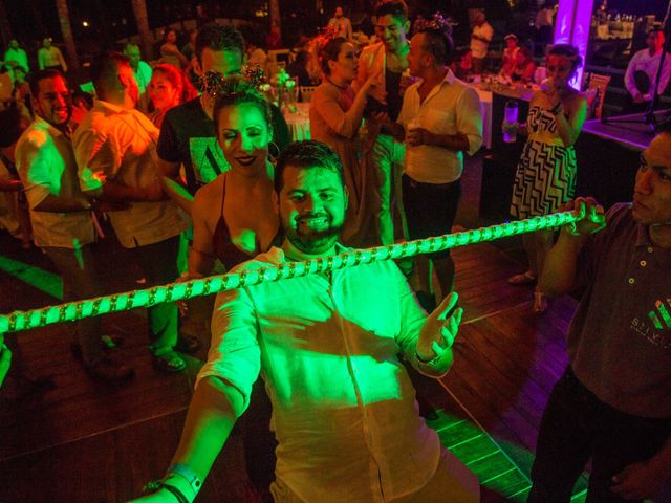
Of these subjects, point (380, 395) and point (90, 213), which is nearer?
point (380, 395)

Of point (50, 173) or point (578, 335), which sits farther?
point (50, 173)

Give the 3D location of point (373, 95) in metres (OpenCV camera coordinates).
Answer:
(0.30, -1.24, 3.98)

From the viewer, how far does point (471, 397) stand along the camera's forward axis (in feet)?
9.61

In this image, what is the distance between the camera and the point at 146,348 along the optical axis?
11.6ft

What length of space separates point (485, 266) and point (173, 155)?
291 cm

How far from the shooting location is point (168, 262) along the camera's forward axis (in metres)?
3.05

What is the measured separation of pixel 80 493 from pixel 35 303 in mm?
2250

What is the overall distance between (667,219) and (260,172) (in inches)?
54.8

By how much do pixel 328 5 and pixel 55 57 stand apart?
42.5ft

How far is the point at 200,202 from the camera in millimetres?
2090

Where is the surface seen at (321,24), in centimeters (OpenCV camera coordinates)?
(-59, -945, 2088)

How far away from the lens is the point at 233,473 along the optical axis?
2525 mm

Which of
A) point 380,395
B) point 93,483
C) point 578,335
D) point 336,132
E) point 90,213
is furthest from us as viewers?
point 336,132

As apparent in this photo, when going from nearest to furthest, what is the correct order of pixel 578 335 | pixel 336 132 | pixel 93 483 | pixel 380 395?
pixel 380 395, pixel 578 335, pixel 93 483, pixel 336 132

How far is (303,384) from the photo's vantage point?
1.39m

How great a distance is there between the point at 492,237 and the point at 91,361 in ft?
9.10

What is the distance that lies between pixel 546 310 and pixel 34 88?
3.61m

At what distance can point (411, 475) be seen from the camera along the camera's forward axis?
1.37 metres

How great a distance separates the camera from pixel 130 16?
78.4ft

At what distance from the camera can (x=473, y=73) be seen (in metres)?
9.77

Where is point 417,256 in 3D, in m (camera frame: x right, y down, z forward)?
(0.63, 0.04, 3.86)

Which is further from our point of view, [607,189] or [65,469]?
[607,189]
